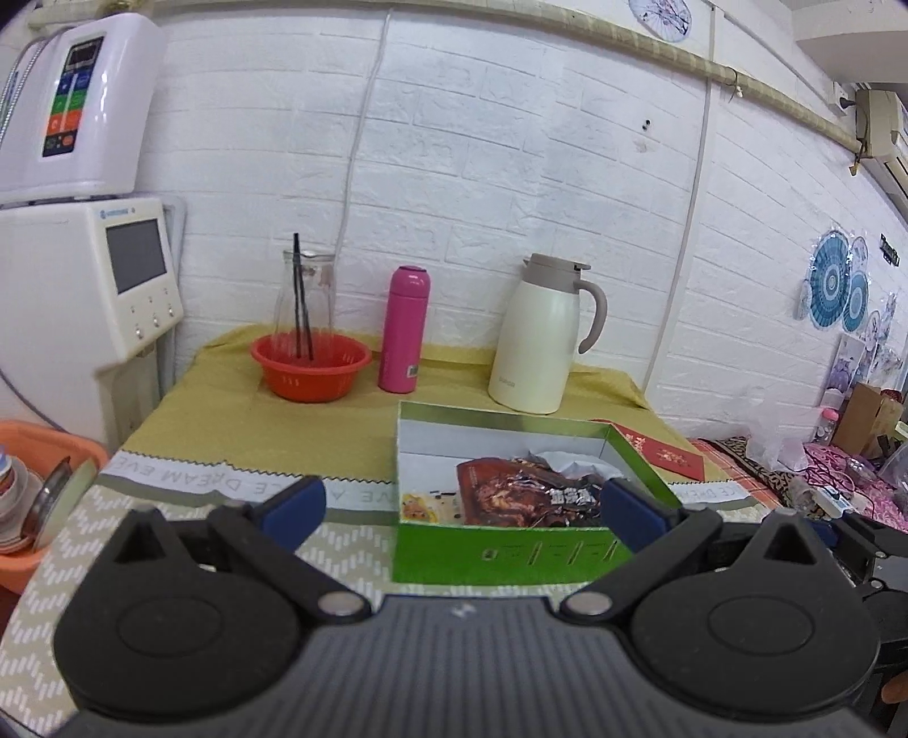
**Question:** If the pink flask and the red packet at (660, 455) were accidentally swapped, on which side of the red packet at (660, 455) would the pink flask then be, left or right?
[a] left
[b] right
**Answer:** b

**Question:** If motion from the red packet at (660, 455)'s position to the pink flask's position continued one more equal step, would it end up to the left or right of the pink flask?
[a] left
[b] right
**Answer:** a

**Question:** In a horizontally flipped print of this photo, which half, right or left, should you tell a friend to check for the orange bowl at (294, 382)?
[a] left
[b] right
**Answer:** b

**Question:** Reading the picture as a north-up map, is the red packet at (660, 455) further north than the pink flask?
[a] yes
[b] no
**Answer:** b

